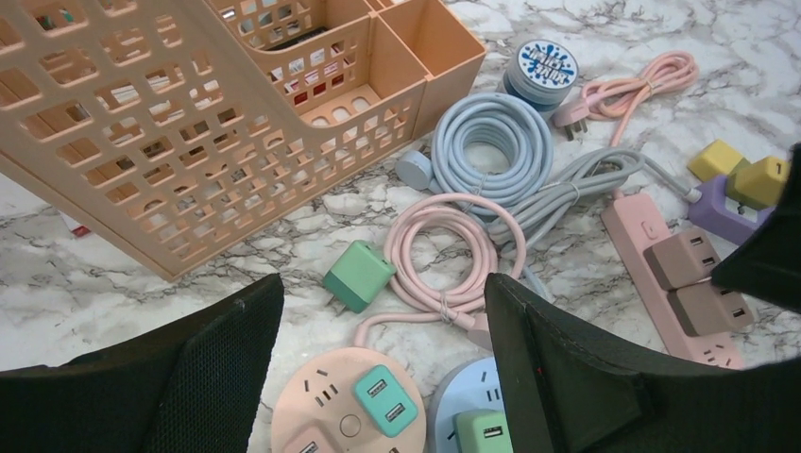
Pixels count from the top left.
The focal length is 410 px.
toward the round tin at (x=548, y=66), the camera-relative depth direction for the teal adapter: farther
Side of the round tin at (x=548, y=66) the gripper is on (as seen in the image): left
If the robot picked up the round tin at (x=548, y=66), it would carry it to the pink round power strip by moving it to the left in the frame.
